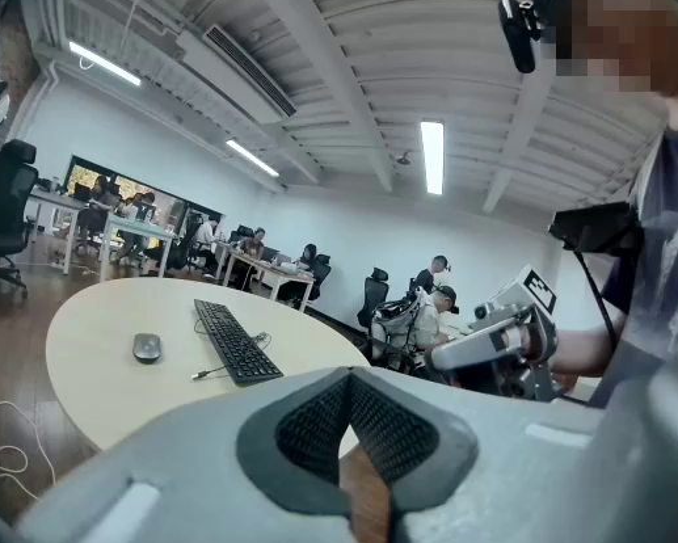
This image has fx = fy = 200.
depth reading for the point at (x=321, y=228) - 4.17 m
the point at (x=382, y=127)–the point at (x=471, y=349) distance - 2.93 m
range to the point at (x=302, y=188) - 4.61 m
closer: the point at (x=382, y=127) or the point at (x=382, y=281) - The point at (x=382, y=127)
